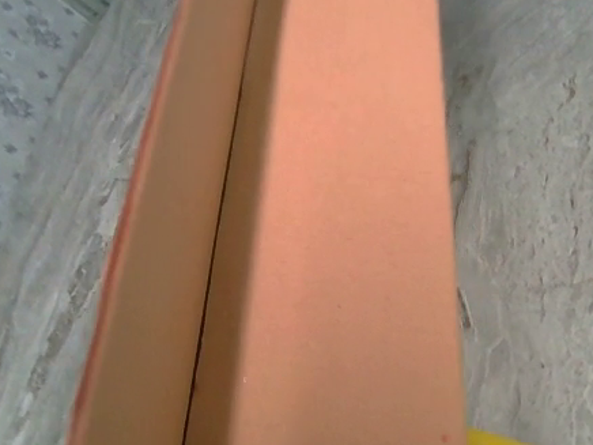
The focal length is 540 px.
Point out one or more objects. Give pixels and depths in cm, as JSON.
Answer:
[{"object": "paper box", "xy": [331, 271], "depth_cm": 7.0}]

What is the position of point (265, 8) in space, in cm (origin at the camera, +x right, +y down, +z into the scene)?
(-0.5, -3.6, 9.2)

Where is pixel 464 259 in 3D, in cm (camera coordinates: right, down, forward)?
(6.2, 1.4, 19.6)

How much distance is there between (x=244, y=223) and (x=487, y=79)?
0.618ft

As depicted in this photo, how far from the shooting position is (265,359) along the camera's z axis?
0.216 ft

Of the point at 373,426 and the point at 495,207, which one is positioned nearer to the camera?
the point at 373,426

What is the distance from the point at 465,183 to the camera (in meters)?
0.212

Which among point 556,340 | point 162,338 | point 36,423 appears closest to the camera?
point 162,338

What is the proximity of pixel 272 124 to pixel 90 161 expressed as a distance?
0.444m

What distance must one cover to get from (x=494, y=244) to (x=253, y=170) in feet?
0.452

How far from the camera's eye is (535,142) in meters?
0.200

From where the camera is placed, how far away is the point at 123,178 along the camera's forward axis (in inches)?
16.58

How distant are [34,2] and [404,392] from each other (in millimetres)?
780

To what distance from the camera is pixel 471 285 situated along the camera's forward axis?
0.189 meters

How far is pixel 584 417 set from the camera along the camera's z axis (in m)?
0.147

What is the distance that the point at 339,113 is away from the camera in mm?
81

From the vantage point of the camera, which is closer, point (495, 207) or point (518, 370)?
point (518, 370)

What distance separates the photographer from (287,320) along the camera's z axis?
0.068m
